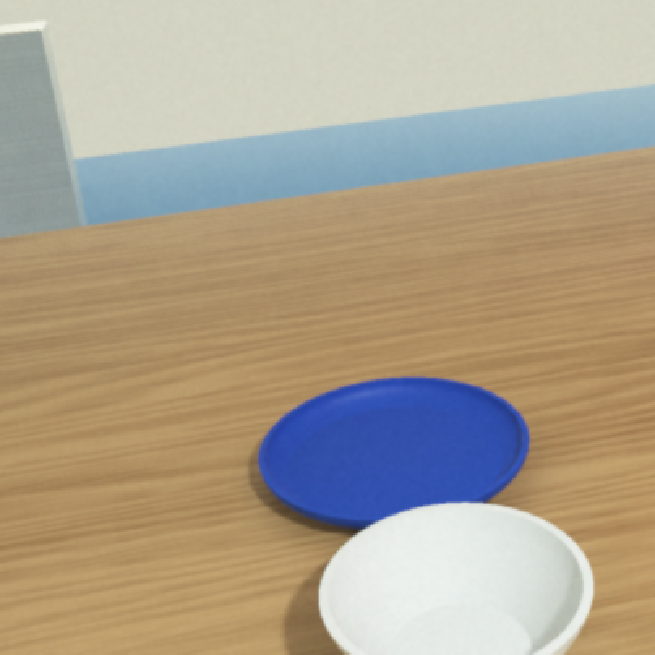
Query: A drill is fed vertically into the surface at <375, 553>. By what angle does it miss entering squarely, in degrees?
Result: approx. 64°
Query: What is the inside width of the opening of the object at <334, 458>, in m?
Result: approx. 0.13 m
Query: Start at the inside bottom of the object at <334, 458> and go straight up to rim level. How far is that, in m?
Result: approx. 0.01 m
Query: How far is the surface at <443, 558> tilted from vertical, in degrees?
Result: approx. 35°
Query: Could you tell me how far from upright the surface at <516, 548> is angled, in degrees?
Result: approx. 30°
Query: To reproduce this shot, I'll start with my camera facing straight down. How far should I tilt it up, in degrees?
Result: approx. 66°
